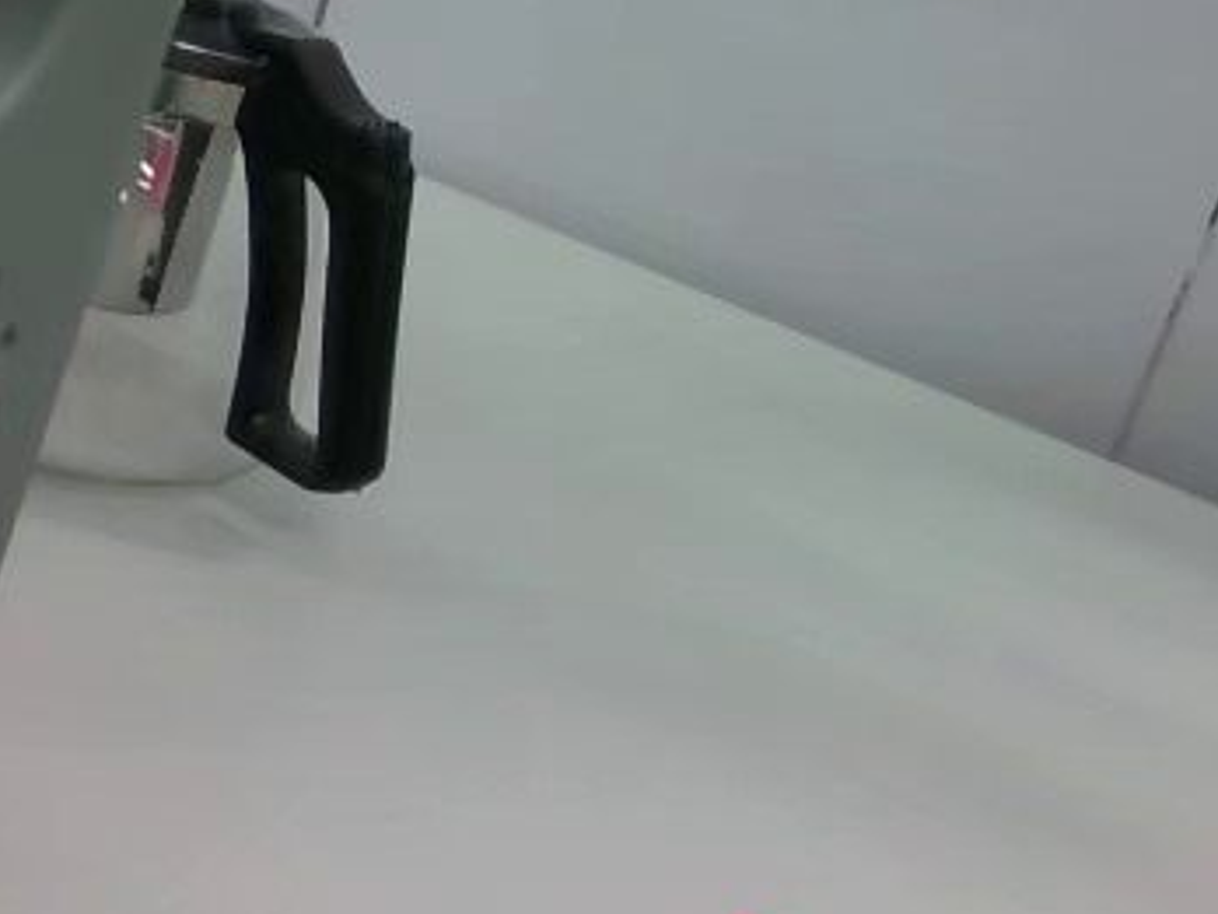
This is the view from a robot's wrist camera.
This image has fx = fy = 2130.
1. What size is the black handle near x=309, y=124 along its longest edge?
~10.8 cm
